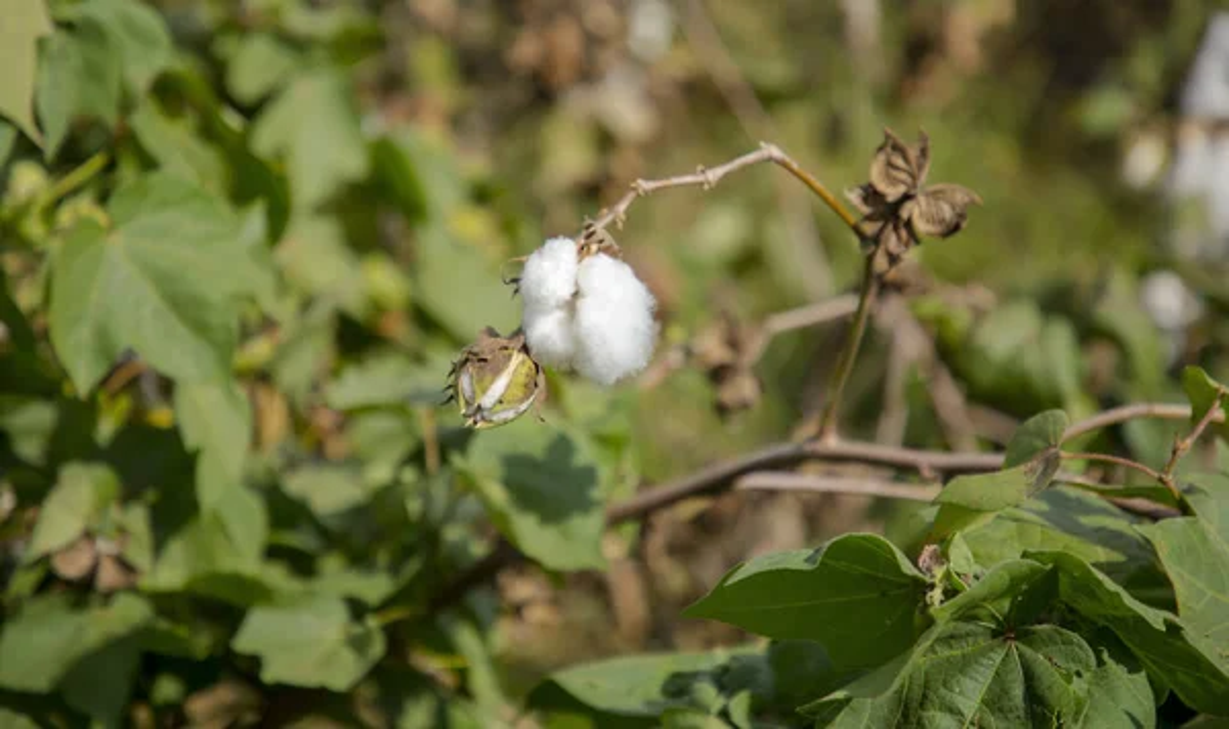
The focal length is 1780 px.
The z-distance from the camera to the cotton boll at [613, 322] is 56.6 centimeters.
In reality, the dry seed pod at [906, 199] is 3.9 centimeters wide.
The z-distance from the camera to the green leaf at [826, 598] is 55.9 centimeters.
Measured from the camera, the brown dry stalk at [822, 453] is 69.1 centimeters away.
